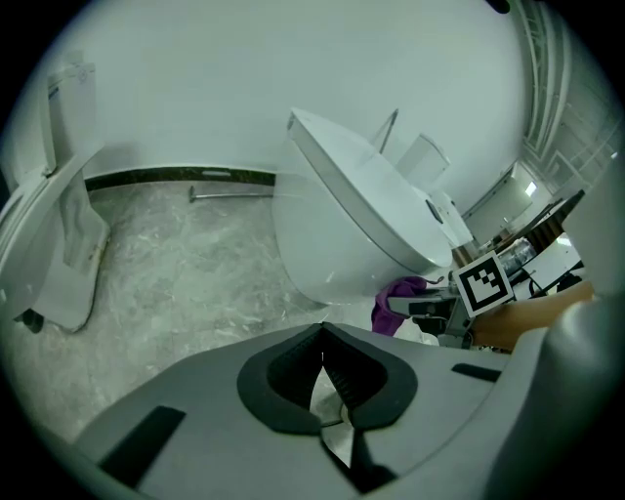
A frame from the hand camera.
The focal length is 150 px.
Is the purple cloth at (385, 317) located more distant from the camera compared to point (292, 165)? no
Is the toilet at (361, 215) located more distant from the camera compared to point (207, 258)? no
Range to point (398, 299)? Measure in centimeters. Depth: 22.3 centimeters.
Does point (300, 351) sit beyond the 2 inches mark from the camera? yes
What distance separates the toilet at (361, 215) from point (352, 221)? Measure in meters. approx 0.025 meters
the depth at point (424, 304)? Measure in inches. Depth: 7.3 inches.
